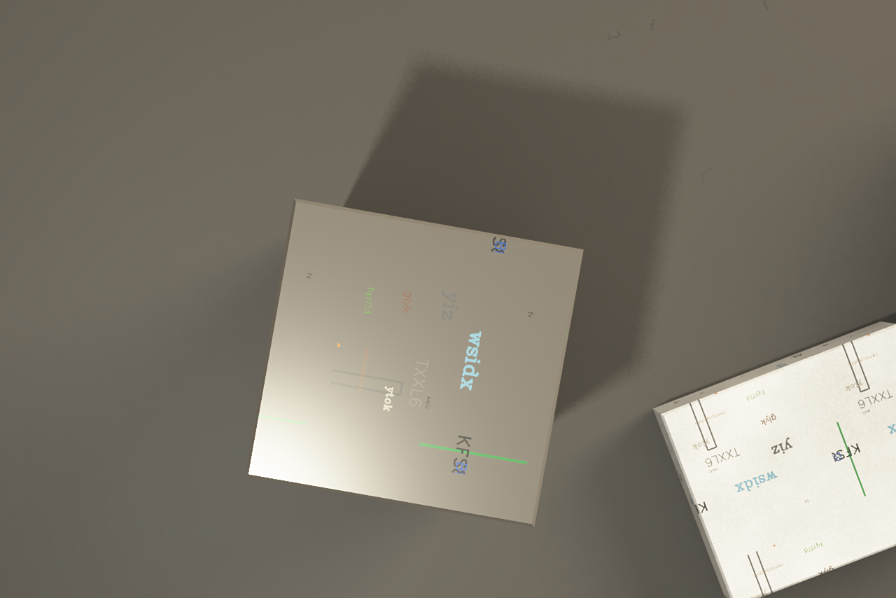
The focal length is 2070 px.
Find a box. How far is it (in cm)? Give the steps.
Position in the image: (414, 363)
Opposite edges: (269, 337), (558, 388)
Size in pixels = √((558 - 269)² + (388 - 337)²) = 293 px
Real size ≈ 7.2 cm
Depth = focal length × real size / size in pixels = 2070 × 7.2 / 293 = 50.9 cm
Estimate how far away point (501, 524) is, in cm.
72.2
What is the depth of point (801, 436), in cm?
69.4
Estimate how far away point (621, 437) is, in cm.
72.1
